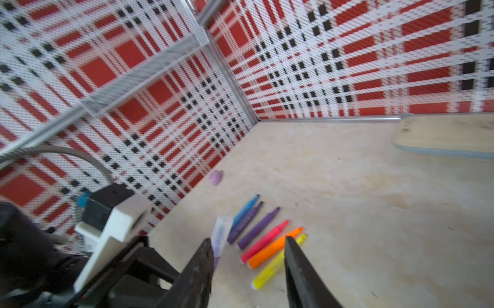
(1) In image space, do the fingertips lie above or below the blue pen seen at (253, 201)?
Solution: below
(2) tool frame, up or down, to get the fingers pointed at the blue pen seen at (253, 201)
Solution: down
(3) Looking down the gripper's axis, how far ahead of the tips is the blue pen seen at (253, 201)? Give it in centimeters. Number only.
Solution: 28.8
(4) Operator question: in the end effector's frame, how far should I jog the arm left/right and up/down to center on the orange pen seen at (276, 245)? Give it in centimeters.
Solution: right: 5.2, down: 21.1
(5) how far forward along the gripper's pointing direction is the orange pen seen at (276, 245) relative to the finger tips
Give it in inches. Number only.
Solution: 6.3
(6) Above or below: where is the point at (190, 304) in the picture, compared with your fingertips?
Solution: below
